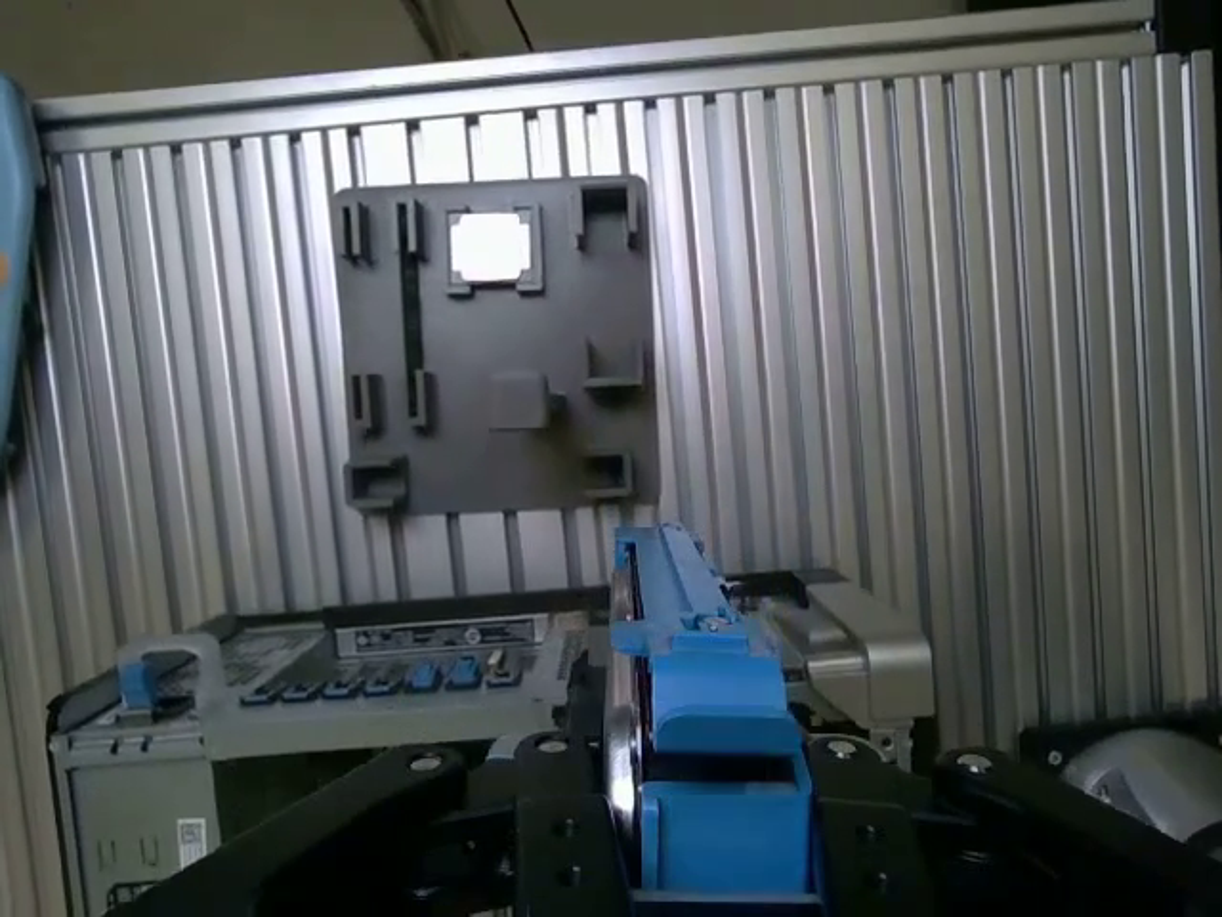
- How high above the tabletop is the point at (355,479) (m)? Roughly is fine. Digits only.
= 0.04
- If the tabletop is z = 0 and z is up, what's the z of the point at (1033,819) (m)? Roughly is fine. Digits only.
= 0.42
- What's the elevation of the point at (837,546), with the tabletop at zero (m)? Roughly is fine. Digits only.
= 0.00
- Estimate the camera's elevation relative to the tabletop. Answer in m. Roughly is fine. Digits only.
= 0.51
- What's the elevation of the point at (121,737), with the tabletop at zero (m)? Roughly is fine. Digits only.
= 0.17
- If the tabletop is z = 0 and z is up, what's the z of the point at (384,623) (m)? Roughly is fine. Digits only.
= 0.02
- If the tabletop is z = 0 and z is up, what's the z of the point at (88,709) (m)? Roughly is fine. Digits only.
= 0.15
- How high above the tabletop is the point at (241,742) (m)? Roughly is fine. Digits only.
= 0.17
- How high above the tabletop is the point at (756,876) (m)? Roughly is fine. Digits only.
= 0.42
